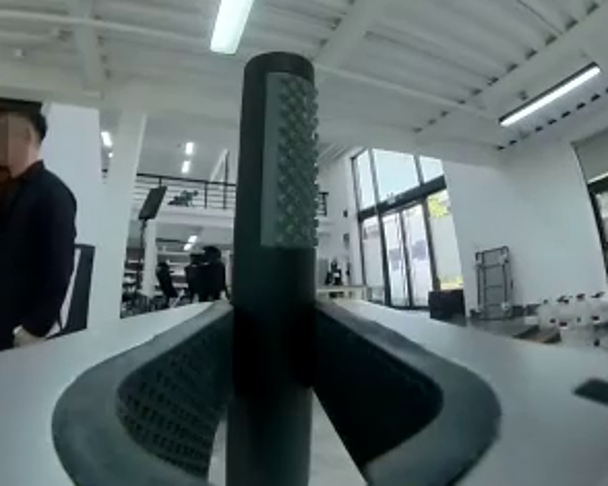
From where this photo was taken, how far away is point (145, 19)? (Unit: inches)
68.4 in or so.
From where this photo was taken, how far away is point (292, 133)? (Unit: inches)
3.9 in or so.
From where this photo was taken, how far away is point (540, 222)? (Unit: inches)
170.1 in or so.
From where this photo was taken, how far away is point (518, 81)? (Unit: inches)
107.6 in or so.
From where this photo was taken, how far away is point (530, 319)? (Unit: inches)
174.7 in or so.
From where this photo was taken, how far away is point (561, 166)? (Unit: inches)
154.6 in or so.
